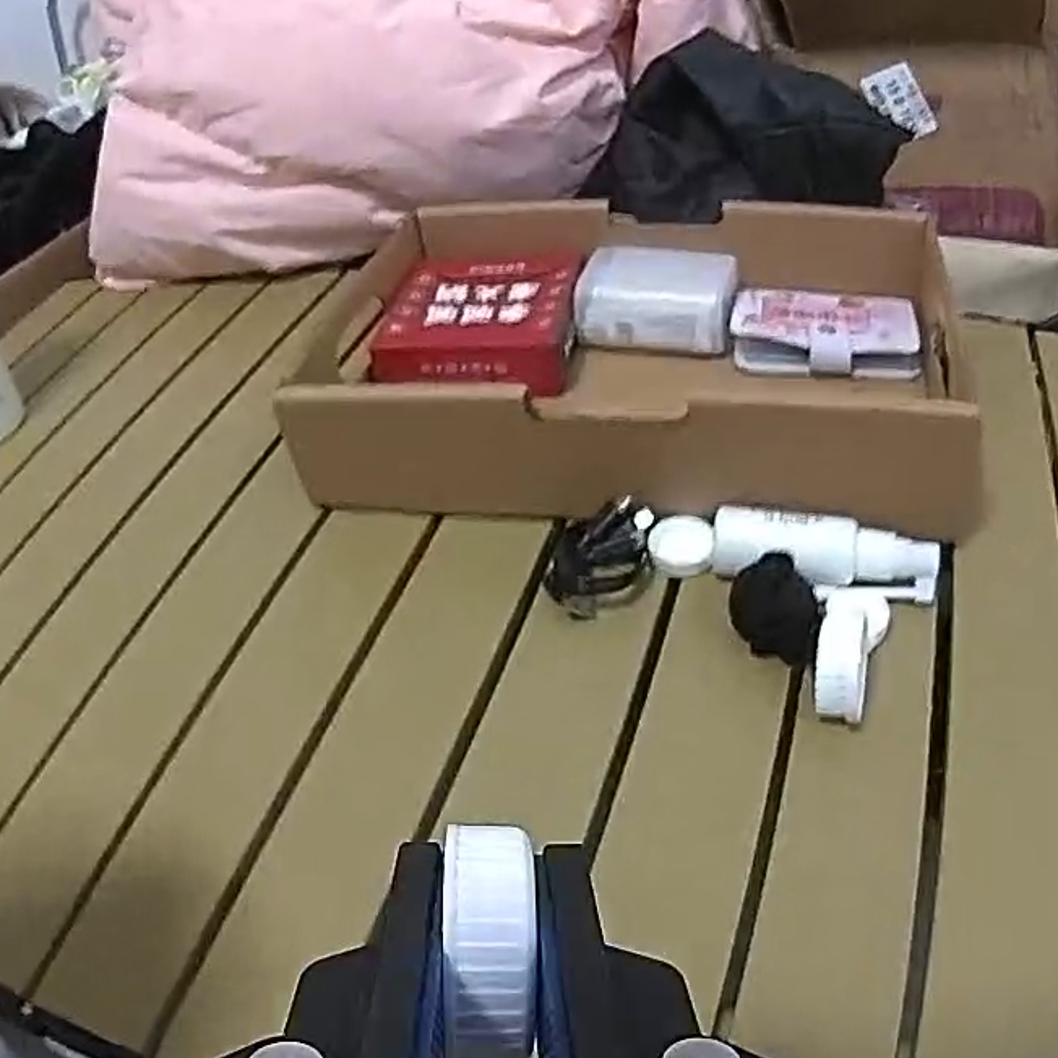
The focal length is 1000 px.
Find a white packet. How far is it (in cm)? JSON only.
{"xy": [658, 297], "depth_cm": 50.2}
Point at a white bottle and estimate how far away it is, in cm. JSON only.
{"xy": [808, 539], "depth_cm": 38.0}
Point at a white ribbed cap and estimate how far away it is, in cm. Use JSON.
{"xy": [490, 950], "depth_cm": 10.2}
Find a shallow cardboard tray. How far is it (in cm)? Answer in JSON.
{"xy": [622, 455], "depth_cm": 40.8}
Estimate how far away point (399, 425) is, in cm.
42.5
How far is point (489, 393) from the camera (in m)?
0.404
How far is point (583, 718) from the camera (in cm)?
36.7
